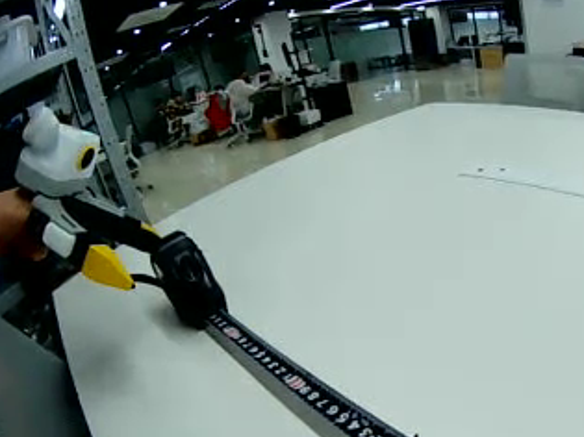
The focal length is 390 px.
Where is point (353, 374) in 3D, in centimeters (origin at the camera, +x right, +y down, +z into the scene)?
(4.2, 11.1, 26.2)

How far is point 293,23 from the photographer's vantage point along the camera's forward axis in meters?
6.165

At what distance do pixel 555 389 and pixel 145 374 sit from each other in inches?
13.29

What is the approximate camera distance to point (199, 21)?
6.055 m

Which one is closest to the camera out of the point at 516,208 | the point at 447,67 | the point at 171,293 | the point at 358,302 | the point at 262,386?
the point at 262,386

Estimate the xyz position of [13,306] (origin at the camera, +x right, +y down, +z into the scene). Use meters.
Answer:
(-0.830, 0.203, 0.926)

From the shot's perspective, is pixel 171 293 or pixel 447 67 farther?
pixel 447 67

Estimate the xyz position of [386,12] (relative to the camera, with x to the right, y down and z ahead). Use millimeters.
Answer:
(1485, -3740, 6152)

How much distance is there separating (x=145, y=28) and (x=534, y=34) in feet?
19.937

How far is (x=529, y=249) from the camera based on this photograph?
33.9cm

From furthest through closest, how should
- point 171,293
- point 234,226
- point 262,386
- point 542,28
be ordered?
point 542,28
point 234,226
point 171,293
point 262,386

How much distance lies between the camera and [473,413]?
19.9 centimetres

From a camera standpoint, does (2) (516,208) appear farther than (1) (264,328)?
Yes

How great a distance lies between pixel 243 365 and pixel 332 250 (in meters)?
0.182

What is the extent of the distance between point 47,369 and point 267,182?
520 mm

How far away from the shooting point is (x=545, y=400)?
18.6cm

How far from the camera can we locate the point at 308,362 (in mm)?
287

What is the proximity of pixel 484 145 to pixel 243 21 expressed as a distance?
258.53 inches

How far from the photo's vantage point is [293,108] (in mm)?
5278

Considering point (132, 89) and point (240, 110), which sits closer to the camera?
point (240, 110)

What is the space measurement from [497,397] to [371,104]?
17.645 ft

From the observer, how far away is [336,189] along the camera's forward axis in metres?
0.621

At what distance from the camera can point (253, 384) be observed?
11.08 inches
